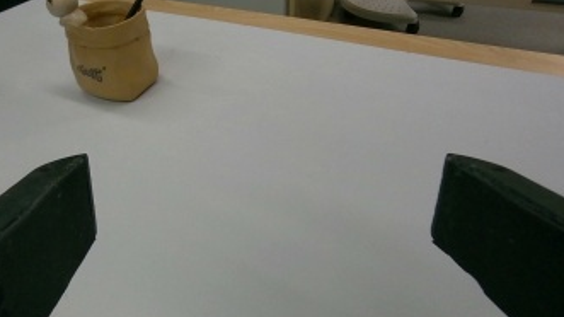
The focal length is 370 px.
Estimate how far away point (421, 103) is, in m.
0.328
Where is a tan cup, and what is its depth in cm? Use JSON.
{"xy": [113, 60], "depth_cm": 33.4}
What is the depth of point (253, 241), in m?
0.230
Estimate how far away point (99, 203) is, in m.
0.263
